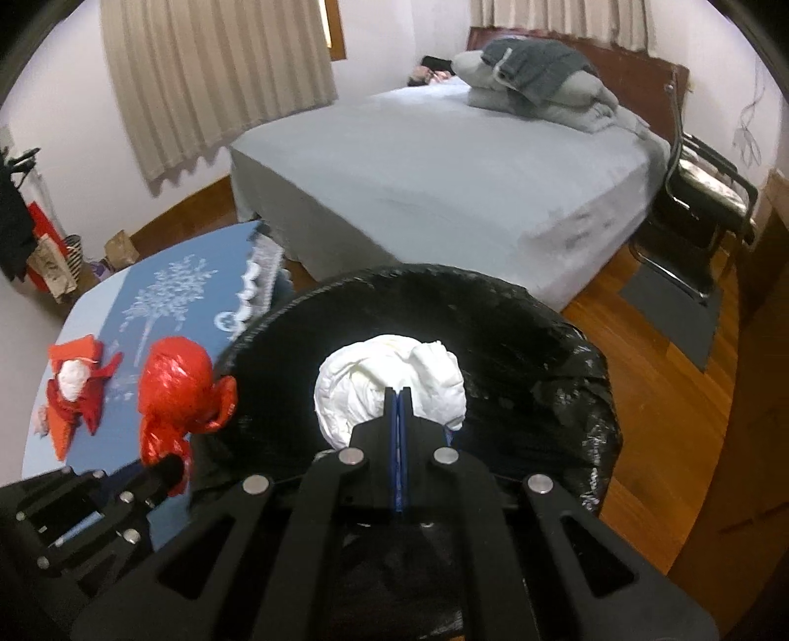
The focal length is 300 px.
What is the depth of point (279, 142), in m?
0.989
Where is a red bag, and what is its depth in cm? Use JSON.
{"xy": [175, 390], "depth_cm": 11.6}
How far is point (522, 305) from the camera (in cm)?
25.6
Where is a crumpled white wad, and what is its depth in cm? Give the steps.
Pixel: (390, 380)
Opposite edges: (314, 399), (462, 375)
Size in pixels = sqrt((462 - 314)**2 + (399 - 375)**2) = 150 px
True size ~ 6.9 cm
Depth = focal length * true size / size in pixels = 300 * 6.9 / 150 = 13.8 cm
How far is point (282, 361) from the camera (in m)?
0.297
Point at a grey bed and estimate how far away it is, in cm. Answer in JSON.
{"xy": [444, 173], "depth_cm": 59.3}
